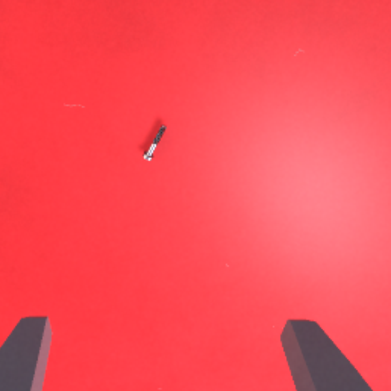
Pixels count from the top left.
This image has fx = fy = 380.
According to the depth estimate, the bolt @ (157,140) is 19.7 centimeters from the camera.
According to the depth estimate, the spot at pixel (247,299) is 29.6 centimeters from the camera.
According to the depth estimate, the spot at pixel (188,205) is 23.1 centimeters from the camera.
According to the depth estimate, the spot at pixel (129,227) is 23.8 centimeters from the camera.
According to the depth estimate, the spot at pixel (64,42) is 16.6 centimeters from the camera.
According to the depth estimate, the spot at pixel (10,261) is 24.7 centimeters from the camera.
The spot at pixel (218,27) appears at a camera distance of 17.2 centimeters.
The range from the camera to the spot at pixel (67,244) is 24.2 centimeters.
